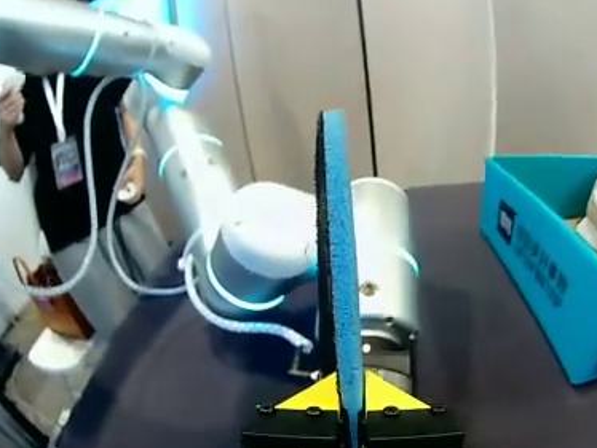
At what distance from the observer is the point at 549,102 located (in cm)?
131.2

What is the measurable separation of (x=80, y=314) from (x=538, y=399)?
128.4cm

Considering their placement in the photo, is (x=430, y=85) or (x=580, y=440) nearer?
(x=580, y=440)

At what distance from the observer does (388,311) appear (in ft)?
0.86

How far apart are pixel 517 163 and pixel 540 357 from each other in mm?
347

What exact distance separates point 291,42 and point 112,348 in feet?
4.84

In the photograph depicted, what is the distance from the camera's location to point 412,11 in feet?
4.04

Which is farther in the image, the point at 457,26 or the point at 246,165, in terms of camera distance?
the point at 246,165

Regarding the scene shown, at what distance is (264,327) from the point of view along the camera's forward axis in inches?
13.28

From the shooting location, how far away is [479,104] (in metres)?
1.48

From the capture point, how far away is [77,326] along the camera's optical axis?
990 mm

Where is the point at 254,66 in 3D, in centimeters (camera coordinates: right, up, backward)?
(-25.5, 83.1, -163.2)

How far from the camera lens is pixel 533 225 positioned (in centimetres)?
34.7

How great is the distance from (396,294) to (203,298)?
0.740 ft

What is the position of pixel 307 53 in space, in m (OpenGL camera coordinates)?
(0.015, 0.804, -1.440)

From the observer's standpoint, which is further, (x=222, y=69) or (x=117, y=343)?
(x=222, y=69)

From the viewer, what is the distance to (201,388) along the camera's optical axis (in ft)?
1.21
